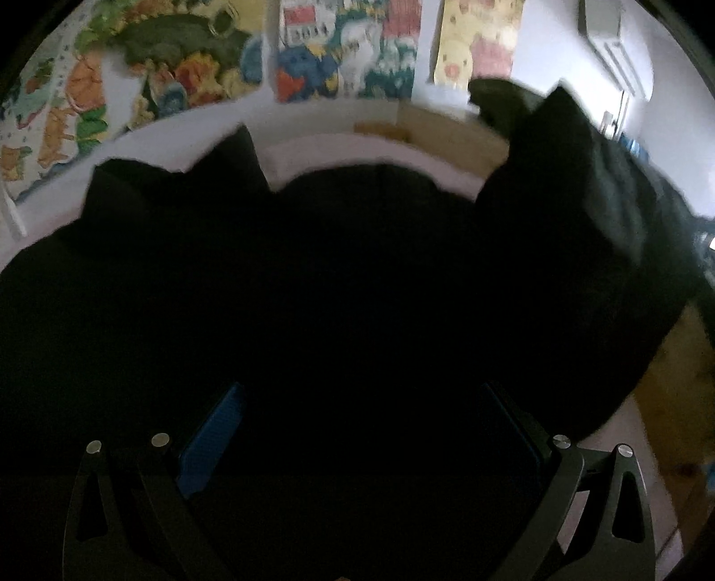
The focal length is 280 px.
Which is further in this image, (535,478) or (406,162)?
(406,162)

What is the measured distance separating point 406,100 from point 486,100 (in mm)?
169

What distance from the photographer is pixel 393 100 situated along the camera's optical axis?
0.40m

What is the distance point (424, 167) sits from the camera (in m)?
0.22

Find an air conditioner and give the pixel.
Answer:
(617, 54)

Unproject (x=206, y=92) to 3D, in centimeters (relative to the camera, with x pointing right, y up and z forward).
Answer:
(-22.2, 30.6, 26.8)

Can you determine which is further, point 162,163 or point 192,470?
point 162,163

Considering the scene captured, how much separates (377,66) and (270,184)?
0.32m

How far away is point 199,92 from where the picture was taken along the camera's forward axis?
26.2 centimetres

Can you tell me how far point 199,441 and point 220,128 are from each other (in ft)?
1.40

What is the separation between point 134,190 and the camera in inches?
7.56

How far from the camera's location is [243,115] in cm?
32.1

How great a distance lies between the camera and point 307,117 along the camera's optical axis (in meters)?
0.37

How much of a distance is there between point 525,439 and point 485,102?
1.366 ft

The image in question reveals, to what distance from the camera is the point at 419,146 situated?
0.37 m

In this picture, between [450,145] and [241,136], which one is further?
[450,145]

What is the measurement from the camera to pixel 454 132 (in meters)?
0.30

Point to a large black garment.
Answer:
[313, 277]

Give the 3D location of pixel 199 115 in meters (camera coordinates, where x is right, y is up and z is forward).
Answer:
(-0.235, 0.278, 0.288)
